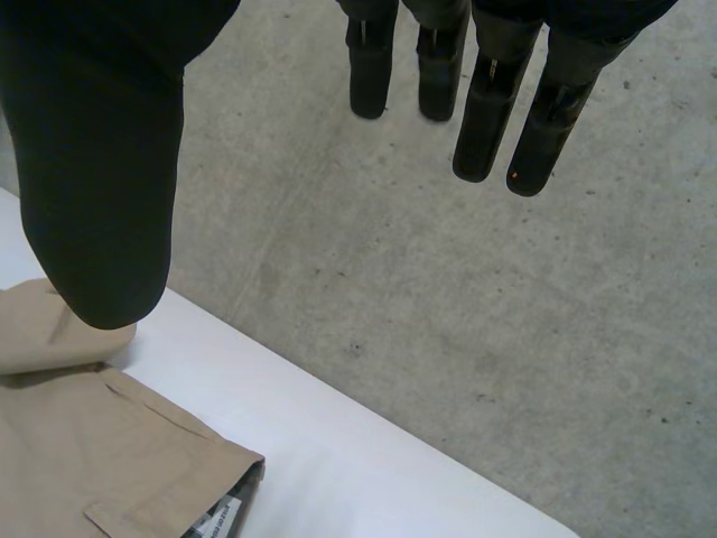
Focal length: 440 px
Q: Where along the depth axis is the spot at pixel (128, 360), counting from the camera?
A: 0.511 meters
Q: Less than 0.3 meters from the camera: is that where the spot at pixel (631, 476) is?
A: nope
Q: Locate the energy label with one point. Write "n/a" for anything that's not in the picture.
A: n/a
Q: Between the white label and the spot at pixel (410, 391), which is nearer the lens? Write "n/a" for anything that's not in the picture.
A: the white label
